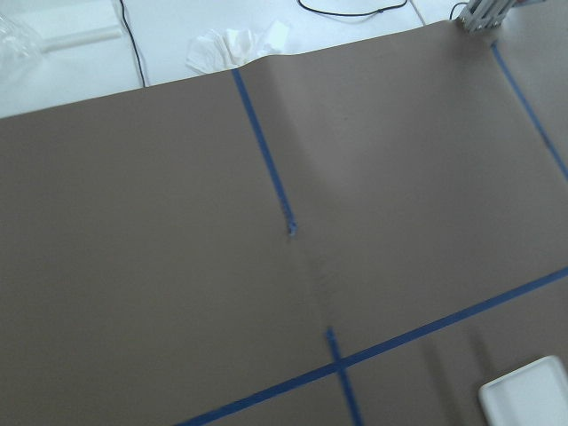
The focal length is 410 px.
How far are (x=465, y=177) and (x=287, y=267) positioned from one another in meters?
0.275

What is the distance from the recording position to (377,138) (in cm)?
55.4

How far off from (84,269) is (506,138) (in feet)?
1.884

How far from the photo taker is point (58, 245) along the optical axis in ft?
1.464

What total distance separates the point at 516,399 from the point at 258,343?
0.298 meters

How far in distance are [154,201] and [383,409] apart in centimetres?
34.1

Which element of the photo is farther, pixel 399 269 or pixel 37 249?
pixel 399 269

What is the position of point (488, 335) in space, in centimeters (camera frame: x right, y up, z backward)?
(23.9, -14.1, -48.3)

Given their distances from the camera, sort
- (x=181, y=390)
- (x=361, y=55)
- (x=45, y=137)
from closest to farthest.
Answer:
(x=181, y=390)
(x=45, y=137)
(x=361, y=55)

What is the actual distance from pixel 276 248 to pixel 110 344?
0.202m

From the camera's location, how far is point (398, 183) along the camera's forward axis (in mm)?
535

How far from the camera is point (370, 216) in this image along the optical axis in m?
0.514

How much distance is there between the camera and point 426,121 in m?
0.576

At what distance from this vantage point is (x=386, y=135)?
0.558 metres

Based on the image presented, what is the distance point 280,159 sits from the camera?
522 millimetres

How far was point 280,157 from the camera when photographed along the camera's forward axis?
1.713ft

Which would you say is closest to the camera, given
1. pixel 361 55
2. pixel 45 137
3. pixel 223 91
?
pixel 45 137

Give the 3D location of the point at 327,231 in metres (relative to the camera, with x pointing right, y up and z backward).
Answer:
(0.052, -0.019, -0.498)

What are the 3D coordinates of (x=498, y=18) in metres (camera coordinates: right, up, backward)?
(0.334, 0.309, -0.643)

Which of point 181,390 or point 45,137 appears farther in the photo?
point 45,137

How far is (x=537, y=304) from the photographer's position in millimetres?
506

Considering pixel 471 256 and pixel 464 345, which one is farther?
pixel 471 256

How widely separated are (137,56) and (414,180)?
0.457m
